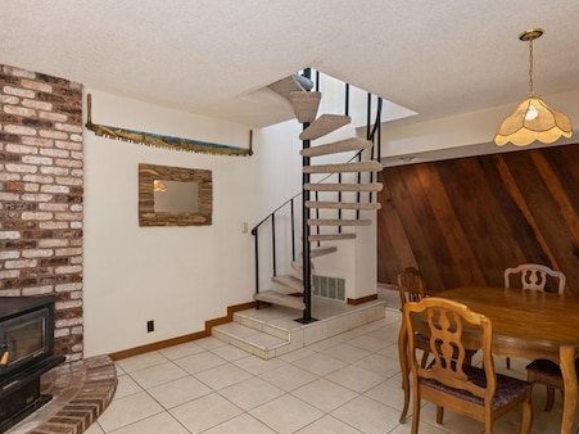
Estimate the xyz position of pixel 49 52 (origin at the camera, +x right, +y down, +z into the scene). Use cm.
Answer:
(-172, -118, 254)

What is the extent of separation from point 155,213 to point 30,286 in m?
1.26

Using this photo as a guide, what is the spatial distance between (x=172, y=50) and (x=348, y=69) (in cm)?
136

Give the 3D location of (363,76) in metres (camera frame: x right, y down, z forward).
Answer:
(0.62, -1.18, 3.05)

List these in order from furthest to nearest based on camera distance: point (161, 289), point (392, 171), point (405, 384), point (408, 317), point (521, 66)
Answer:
point (392, 171) → point (161, 289) → point (521, 66) → point (405, 384) → point (408, 317)

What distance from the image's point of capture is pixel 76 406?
2.40 metres

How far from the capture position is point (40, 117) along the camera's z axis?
115 inches

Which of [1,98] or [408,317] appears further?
[1,98]

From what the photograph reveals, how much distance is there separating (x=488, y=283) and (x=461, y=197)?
1.39 metres

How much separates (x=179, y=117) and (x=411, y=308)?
311 cm

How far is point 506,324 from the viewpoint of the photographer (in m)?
2.20

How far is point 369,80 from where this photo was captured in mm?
3137

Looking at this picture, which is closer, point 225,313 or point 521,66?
point 521,66

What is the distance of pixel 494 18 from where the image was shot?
221 cm

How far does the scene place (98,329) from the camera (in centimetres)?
329

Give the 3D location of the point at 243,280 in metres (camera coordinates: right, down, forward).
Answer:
(-0.59, 0.81, 4.52)

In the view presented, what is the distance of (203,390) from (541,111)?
3.18 meters

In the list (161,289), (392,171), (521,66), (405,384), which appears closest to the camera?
(405,384)

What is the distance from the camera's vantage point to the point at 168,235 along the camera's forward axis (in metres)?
3.81

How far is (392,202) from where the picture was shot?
20.5ft

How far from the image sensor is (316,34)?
233 centimetres

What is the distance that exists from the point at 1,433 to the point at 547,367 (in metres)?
3.37

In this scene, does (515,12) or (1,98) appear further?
(1,98)
